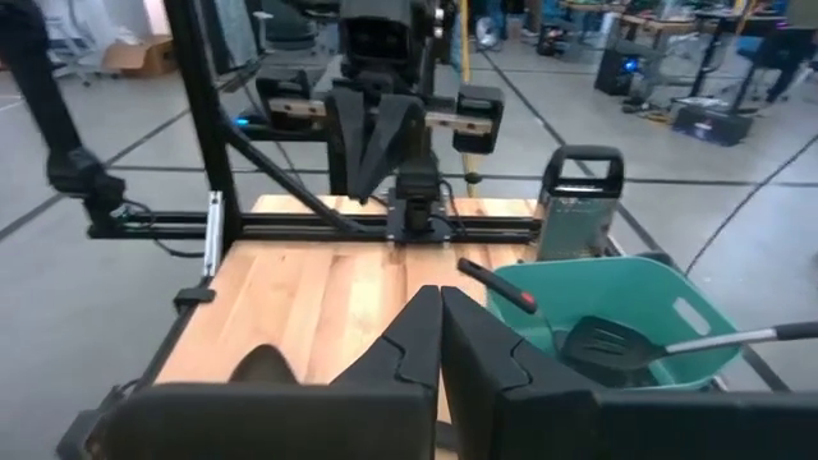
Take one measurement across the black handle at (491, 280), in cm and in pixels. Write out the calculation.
True span ≈ 11.7 cm
Edges: (459, 260), (537, 308)
Span in pixels = √((537 - 459)² + (308 - 260)²) = 92 px
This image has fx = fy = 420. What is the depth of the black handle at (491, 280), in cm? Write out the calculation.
Depth = focal length × true span / span in pixels = 420 × 11.7 / 92 = 53.4 cm
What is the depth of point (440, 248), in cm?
81.0
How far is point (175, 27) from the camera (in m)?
0.602
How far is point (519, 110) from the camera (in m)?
4.578
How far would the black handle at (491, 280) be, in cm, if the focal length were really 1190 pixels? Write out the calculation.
Depth = focal length × true span / span in pixels = 1190 × 11.7 / 92 = 151.3 cm
